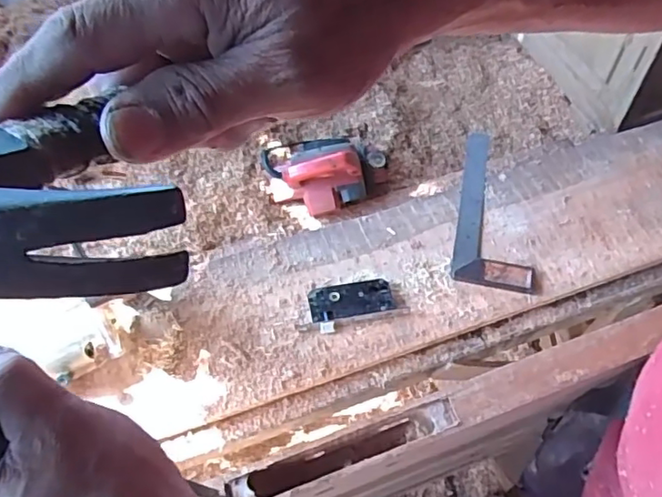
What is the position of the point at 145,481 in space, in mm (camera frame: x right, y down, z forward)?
(-74, 93, 231)

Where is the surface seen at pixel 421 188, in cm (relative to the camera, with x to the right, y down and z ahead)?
(21.0, -13.8, 134.9)

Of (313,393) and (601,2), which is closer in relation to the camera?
(601,2)

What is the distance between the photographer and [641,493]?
1.081 feet

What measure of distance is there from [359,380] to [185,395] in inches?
9.57

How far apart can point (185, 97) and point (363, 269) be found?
2.391 feet

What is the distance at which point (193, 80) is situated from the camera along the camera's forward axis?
173mm

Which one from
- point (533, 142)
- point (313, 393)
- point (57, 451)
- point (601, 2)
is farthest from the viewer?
point (533, 142)

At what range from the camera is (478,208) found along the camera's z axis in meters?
0.95

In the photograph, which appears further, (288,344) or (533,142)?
(533,142)

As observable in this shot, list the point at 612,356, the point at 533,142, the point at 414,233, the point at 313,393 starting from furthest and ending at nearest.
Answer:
the point at 533,142, the point at 414,233, the point at 313,393, the point at 612,356

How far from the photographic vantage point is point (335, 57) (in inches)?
7.16

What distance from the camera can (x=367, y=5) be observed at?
0.623 ft

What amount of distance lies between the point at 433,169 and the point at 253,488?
1.19m

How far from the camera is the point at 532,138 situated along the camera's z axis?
1552 mm

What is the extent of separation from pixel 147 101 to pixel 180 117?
0.01m

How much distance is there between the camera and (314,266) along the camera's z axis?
0.91 m

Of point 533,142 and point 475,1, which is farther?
point 533,142

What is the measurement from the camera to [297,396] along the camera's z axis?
815 mm

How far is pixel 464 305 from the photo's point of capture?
2.840 feet

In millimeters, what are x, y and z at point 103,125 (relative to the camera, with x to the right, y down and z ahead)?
(-65, -35, 166)

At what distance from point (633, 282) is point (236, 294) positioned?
61.7cm

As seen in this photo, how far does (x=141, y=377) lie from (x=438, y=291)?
0.45 m
